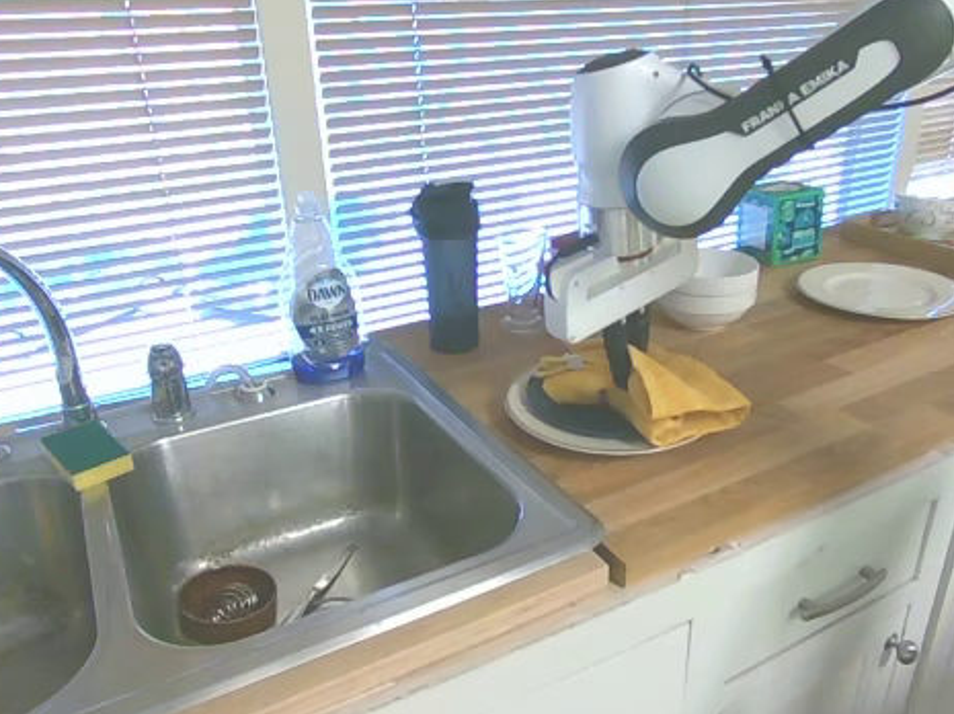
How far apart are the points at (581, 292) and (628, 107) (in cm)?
17.6
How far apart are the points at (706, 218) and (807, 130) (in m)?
0.097
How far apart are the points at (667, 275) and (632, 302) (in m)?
0.055
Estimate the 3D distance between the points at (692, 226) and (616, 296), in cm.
17.8
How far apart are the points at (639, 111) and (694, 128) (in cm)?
11.0
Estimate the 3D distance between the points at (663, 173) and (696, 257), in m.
0.262
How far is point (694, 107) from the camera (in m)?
0.680
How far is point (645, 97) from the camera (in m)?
0.724
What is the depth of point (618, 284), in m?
0.826
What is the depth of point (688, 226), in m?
0.662
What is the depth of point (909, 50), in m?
0.558
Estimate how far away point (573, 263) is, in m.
0.795
